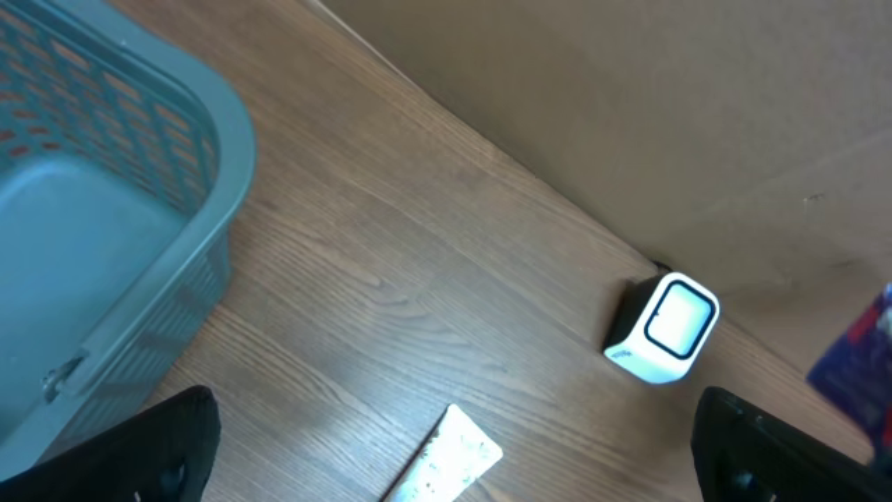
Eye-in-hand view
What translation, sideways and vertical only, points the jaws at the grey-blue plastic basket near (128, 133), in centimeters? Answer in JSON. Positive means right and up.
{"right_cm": -24.8, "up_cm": 0.2}

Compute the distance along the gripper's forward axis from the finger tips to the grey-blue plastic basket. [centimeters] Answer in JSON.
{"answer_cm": 28.1}

